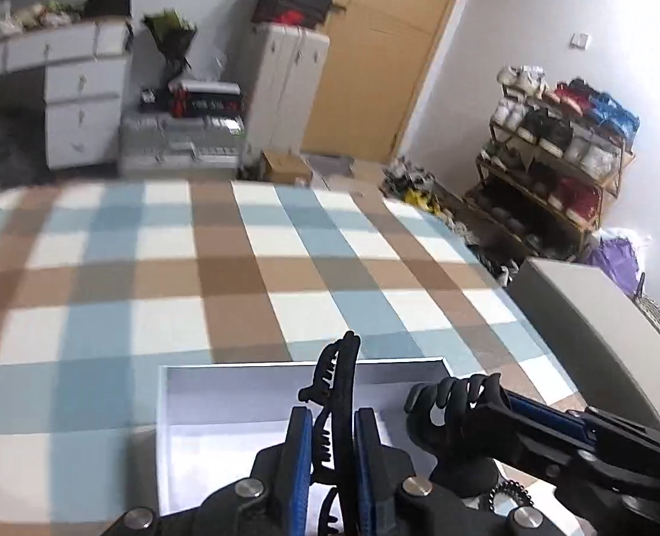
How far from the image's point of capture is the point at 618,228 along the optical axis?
1.157 meters

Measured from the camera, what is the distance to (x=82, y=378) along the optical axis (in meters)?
0.207

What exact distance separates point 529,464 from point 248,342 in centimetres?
23.1

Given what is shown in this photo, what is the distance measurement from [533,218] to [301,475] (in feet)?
5.493

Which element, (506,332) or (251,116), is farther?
(251,116)

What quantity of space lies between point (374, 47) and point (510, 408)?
2.279 m

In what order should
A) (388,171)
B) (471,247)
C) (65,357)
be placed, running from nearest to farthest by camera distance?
(65,357), (471,247), (388,171)

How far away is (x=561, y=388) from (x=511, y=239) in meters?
1.287

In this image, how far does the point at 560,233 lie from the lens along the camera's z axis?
133.3 cm

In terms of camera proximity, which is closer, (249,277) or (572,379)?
(249,277)

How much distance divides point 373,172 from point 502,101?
0.981 meters

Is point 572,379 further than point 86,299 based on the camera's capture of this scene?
Yes

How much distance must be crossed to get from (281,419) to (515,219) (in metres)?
1.568

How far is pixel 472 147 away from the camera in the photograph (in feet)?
6.400

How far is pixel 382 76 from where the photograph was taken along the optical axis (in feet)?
6.726

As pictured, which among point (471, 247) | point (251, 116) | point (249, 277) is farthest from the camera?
point (471, 247)

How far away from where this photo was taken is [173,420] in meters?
0.190

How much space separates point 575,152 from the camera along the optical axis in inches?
45.37

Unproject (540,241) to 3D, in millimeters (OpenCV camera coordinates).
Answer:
(906, -148, 1377)

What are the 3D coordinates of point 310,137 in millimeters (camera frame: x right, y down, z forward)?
(-117, -820, 2160)

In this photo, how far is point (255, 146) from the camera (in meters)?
1.518

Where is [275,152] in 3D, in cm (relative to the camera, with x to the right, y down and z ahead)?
(-24.1, -52.5, 155.0)

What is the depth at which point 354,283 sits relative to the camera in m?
0.391
